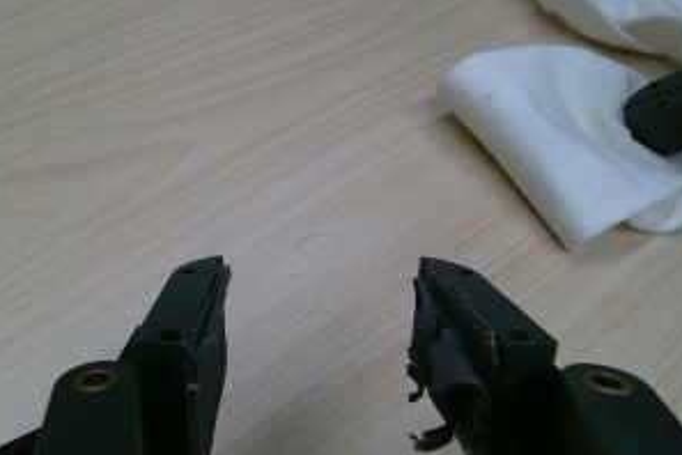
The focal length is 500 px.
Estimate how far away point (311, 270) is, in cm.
16.0
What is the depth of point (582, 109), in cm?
19.8
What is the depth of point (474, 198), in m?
0.18
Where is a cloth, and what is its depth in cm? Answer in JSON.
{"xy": [536, 97], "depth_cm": 19.3}
